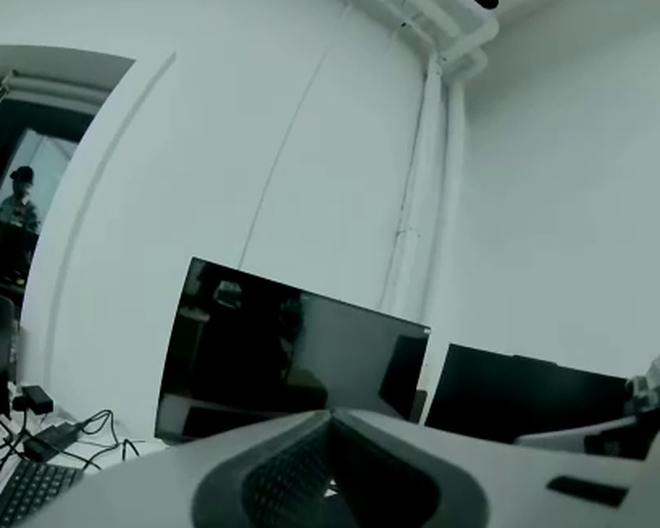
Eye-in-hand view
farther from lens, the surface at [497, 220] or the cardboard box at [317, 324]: cardboard box not visible
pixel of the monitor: [288, 357]
